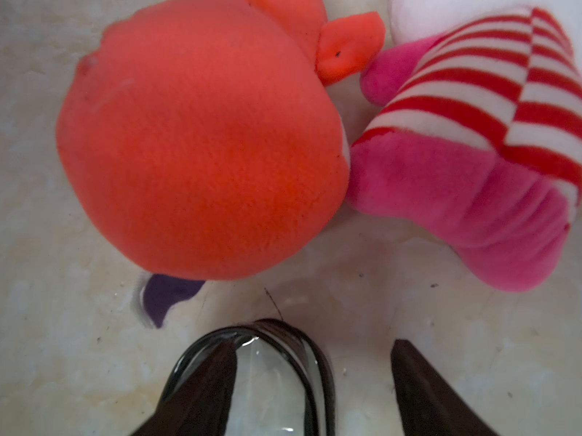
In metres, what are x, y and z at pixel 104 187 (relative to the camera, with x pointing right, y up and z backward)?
(-0.055, 0.009, -0.079)

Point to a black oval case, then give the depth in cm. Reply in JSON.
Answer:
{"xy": [281, 377], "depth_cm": 13.7}

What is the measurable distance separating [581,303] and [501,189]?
0.110 metres

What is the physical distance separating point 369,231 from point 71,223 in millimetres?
207

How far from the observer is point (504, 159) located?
73 mm

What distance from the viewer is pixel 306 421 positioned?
0.425 ft

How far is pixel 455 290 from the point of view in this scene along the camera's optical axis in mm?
132

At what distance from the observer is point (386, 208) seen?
0.342 ft

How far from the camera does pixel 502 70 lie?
0.249 feet

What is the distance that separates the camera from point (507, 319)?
12.4 centimetres

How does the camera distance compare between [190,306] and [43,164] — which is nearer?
[190,306]

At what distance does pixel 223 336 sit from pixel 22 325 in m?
0.138

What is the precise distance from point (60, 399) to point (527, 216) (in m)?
0.249

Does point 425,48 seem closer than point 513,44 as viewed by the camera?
No

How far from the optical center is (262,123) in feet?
0.250

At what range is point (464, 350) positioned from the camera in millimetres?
124

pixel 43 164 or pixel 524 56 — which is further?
pixel 43 164

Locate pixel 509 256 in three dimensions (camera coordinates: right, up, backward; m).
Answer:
(0.087, -0.014, -0.090)
